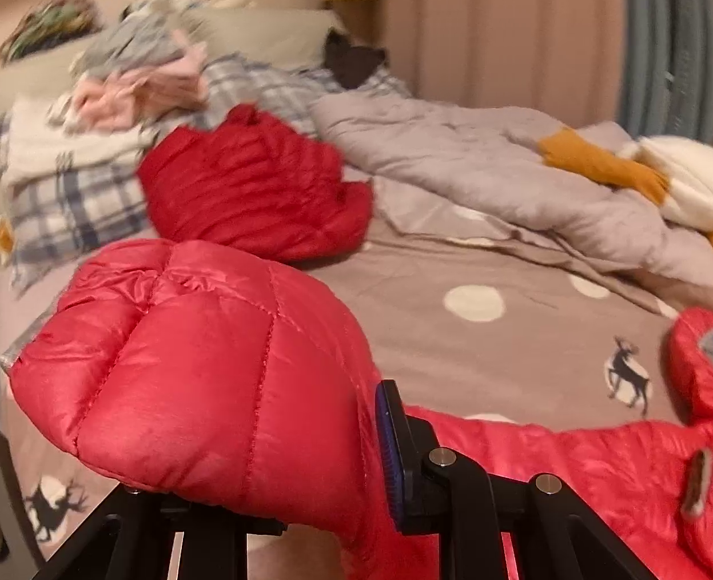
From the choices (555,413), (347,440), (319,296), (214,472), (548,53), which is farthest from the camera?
(548,53)

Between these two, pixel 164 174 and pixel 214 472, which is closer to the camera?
pixel 214 472

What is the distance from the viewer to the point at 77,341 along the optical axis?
6.8cm

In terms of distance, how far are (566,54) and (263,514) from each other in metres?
1.408

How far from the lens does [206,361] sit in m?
0.075

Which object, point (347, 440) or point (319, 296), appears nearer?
point (347, 440)

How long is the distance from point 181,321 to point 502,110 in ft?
4.060

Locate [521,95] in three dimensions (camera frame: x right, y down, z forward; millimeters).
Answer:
(615, -723, 1065)

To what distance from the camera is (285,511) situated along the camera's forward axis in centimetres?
6.4

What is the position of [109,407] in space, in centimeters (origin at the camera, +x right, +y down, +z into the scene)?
(-5.2, 2.4, 5.8)

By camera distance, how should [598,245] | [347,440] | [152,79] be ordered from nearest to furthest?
[347,440], [598,245], [152,79]

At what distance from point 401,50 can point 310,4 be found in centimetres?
47.2

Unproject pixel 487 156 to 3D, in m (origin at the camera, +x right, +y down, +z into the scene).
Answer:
(0.276, -0.282, 0.672)

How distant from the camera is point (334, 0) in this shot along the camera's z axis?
1.252 metres

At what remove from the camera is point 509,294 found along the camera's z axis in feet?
1.285

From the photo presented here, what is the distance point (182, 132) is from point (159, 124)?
0.449 ft

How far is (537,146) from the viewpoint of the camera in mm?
728

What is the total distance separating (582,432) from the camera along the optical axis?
0.212 meters

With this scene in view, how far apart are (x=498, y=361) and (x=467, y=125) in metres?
0.810

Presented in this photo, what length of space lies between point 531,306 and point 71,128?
0.773m

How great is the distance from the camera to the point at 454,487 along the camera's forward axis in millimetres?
67

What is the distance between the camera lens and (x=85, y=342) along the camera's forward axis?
69 mm

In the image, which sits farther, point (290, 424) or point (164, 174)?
point (164, 174)
